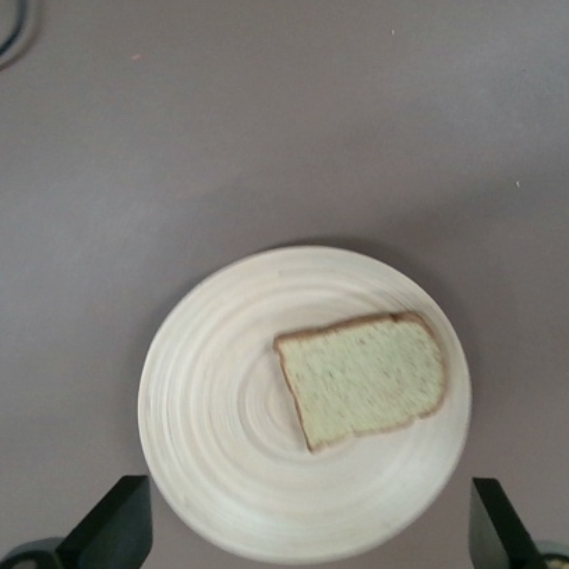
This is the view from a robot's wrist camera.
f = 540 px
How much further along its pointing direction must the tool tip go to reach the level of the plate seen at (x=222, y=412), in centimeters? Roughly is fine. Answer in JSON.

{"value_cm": 33}

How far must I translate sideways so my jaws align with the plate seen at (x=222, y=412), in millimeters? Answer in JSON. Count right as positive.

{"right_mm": -103}

